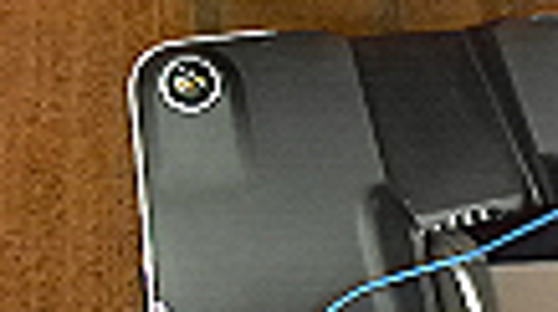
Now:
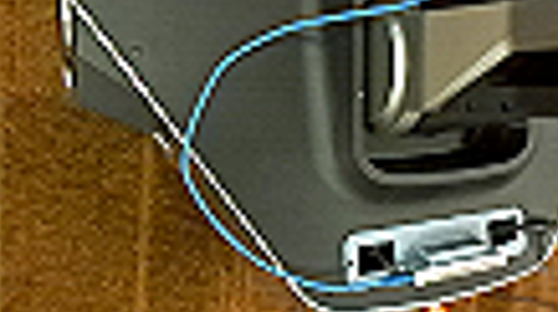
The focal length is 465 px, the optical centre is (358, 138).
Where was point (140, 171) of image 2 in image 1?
out of view
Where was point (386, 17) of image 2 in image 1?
[451, 267]
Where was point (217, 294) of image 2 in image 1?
out of view
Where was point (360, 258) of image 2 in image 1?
out of view
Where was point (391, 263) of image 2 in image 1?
out of view
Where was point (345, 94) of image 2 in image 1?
out of view
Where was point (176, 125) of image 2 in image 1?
out of view
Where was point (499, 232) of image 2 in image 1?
out of view
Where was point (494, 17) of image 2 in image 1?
out of view
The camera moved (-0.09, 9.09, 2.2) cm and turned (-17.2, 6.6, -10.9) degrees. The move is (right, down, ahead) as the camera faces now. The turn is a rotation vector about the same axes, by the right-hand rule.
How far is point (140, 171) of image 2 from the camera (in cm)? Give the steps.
Match in image 1: out of view, so can't triangulate
Estimated depth ≈ 66.6 cm
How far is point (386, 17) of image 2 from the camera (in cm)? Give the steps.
Match in image 1: (451, 267)
Lens distortion: small
Without the rotation = (451, 267) rotated by (17.2, -6.6, 10.9) degrees = (382, 133)
Shift in y = 133 - 17 = 116 px
Pixels from centre = 133 - 138 = -5 px
Depth = (focal length * move down - pixels from centre * move ahead) / shift = (465 * 9.09 - (-5) * 2.2) / 116 = (4226.85 - (-11)) / 116 = 4237.85 / 116 = 36.5 cm
